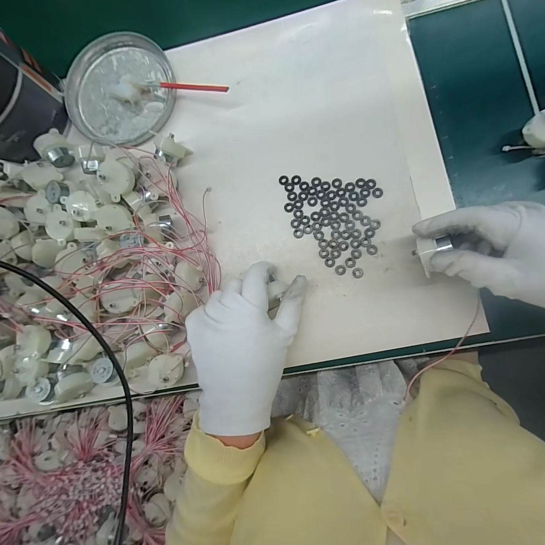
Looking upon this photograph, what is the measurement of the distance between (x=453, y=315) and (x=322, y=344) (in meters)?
0.131

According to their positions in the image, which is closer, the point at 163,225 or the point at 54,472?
the point at 163,225

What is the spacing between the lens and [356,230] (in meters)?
0.284

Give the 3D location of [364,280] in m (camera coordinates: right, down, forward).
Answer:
(0.093, 0.008, 0.278)

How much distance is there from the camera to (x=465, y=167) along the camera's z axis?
0.275 m

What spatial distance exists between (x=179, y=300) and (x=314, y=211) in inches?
6.53

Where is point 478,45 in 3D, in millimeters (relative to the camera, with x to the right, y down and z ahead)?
(212, -234, 281)

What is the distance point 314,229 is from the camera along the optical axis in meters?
0.289

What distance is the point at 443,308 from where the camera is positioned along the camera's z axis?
10.60 inches

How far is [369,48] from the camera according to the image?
28.9cm

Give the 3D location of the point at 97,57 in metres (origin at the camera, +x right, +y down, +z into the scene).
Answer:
(-0.210, -0.258, 0.329)

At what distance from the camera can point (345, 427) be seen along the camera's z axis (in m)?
0.240

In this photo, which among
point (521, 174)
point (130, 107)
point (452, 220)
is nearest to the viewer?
point (452, 220)

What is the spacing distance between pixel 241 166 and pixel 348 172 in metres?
0.117

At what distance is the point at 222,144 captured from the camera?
30.9cm

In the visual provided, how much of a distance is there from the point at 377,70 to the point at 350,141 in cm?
7.8

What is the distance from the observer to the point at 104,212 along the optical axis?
11.21 inches

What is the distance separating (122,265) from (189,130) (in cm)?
17.0

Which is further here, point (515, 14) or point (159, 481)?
point (159, 481)

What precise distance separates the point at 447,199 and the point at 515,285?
0.360 feet

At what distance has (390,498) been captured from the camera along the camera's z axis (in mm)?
169

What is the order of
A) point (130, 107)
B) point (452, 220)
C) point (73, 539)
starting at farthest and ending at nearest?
1. point (73, 539)
2. point (130, 107)
3. point (452, 220)

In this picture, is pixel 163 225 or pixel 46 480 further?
pixel 46 480
